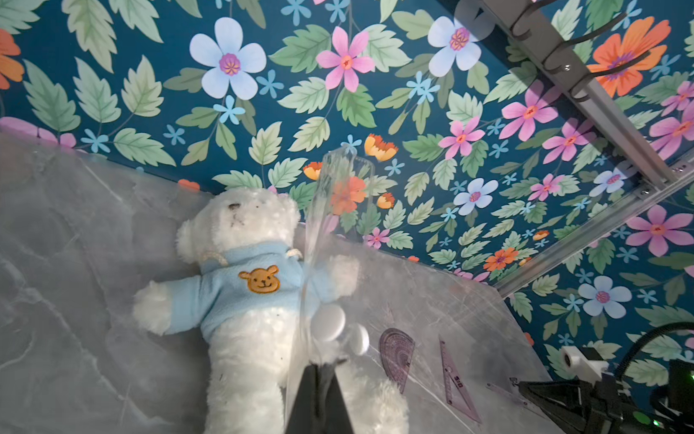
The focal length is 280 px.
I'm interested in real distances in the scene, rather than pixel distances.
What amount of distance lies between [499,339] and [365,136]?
529mm

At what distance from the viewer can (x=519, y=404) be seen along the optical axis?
0.543 metres

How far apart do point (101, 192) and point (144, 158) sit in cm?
8.3

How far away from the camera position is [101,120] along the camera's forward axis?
344 mm

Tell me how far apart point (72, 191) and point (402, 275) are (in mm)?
538

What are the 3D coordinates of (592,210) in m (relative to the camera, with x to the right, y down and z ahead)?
(0.571, -0.014, 0.709)

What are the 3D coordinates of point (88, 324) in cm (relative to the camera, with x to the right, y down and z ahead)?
(-23.6, 9.2, 23.5)

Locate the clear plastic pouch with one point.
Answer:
(339, 209)

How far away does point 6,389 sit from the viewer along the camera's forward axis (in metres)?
0.184

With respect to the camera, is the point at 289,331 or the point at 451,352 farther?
the point at 451,352

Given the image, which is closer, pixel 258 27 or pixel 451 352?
pixel 258 27

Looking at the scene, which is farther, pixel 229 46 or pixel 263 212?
pixel 229 46

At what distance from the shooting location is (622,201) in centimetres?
69.3

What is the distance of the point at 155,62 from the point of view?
32.1 cm

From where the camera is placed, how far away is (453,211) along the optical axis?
0.612m

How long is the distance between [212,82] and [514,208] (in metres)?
0.631

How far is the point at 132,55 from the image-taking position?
1.024ft

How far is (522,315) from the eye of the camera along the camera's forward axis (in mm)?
825
